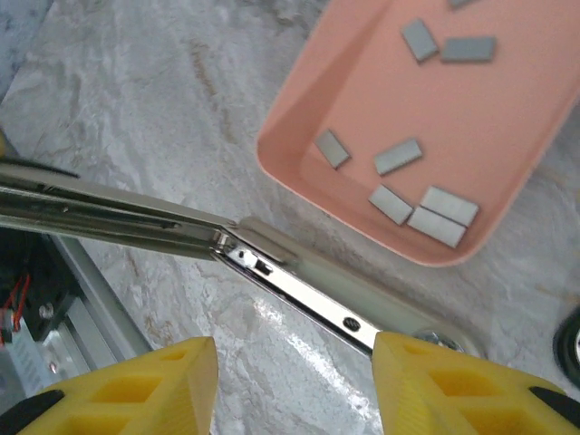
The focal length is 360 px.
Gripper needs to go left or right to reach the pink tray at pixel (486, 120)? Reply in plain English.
I'd say right.
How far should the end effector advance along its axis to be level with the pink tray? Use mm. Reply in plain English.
Around 120 millimeters forward.
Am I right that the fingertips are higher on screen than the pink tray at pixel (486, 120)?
No.
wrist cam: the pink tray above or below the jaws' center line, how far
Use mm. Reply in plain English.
Moving 40 millimeters up aligns it.
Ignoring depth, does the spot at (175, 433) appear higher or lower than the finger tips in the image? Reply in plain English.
The spot at (175, 433) is lower in the image.
